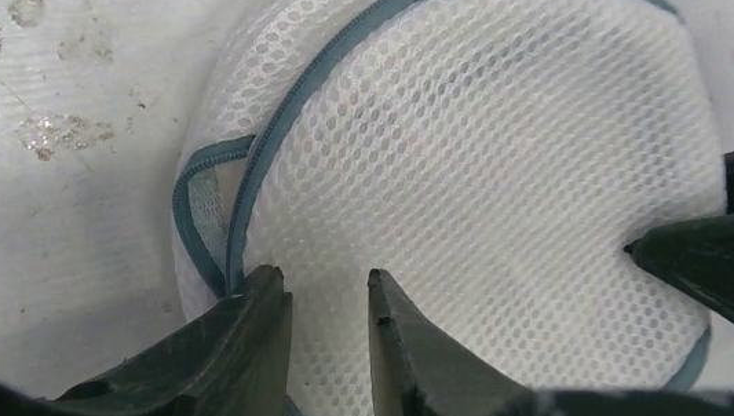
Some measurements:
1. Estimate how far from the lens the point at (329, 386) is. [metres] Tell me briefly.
Measured from the camera, the point at (329, 386) is 0.164 m away.
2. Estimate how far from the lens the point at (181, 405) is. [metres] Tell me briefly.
Measured from the camera, the point at (181, 405) is 0.064 m away.
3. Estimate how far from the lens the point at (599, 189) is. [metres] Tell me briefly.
Measured from the camera, the point at (599, 189) is 0.180 m away.
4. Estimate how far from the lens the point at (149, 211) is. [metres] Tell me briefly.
Measured from the camera, the point at (149, 211) is 0.164 m away.
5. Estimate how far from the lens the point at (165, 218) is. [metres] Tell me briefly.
Measured from the camera, the point at (165, 218) is 0.167 m away.
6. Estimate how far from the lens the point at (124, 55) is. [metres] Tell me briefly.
Measured from the camera, the point at (124, 55) is 0.158 m away.
